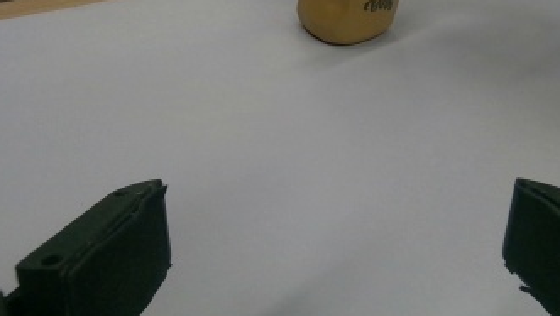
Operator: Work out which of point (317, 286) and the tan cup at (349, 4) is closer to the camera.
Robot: point (317, 286)
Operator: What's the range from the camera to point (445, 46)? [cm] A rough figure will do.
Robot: approximately 31cm
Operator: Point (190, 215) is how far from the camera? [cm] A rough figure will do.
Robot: approximately 18cm
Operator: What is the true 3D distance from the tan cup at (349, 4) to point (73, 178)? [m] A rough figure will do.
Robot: approximately 0.22m
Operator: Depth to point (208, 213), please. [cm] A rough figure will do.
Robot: approximately 18cm
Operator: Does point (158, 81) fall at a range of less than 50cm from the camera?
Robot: yes
